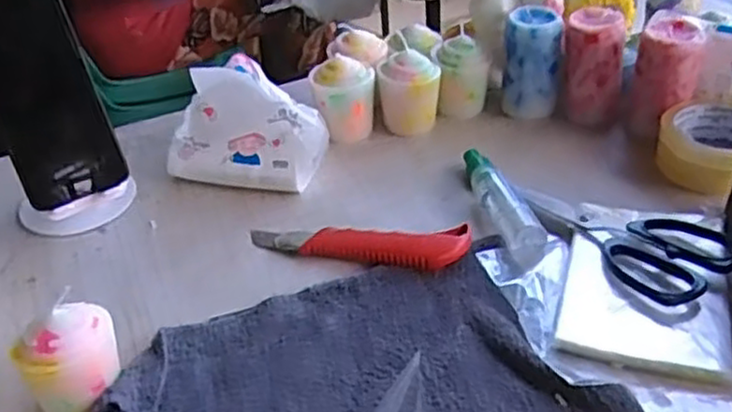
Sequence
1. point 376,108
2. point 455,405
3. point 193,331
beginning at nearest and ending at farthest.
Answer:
point 455,405, point 193,331, point 376,108

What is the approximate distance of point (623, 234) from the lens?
53.8 cm

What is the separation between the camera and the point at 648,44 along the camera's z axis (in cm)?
62.8

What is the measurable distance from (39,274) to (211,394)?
0.202 meters

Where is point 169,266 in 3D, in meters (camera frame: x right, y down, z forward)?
(-0.151, 0.047, 0.572)

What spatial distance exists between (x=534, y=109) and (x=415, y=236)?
0.230 meters

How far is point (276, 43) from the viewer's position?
5.496 feet

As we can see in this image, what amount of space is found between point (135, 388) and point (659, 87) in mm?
486

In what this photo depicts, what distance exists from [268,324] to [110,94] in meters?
1.064

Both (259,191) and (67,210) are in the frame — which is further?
(259,191)

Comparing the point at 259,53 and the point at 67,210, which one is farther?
the point at 259,53

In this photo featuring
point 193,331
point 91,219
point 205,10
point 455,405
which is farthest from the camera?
point 205,10

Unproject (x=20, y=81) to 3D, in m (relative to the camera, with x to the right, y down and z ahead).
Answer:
(-0.254, -0.091, 0.545)

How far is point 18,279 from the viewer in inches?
22.34

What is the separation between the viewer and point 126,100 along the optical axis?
1449 mm

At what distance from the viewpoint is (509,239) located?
546 mm

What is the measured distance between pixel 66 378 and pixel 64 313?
3.9cm

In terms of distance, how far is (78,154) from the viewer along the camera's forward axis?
567mm

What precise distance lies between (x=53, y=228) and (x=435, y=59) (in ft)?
1.212

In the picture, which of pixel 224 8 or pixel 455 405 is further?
pixel 224 8

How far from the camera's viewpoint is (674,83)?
0.630 m

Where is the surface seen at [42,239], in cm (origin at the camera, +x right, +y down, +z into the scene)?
(-26.5, 2.7, 60.8)

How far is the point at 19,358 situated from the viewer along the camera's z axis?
16.87 inches
